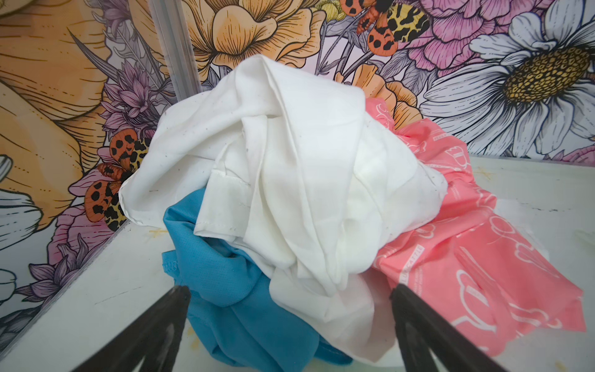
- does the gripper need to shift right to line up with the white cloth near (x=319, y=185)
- Yes.
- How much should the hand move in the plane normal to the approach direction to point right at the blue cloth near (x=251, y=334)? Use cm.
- Shift 2.7 cm left and 7.5 cm down.
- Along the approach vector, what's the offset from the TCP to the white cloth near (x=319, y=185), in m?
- 0.040 m forward.
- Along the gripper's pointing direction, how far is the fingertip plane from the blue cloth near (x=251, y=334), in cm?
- Estimated 2.8 cm.
